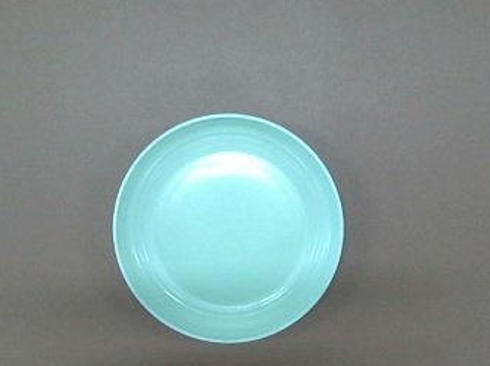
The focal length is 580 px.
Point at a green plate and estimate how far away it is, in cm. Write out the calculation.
Position in the image: (230, 220)
Opposite edges: (113, 229), (343, 229)
Size in pixels = 343 - 113 = 230 px
Actual size ≈ 19.8 cm
Depth = focal length × actual size / size in pixels = 580 × 19.8 / 230 = 49.9 cm
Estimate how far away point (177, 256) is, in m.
0.517
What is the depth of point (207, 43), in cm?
50.0
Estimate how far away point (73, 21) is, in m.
0.498
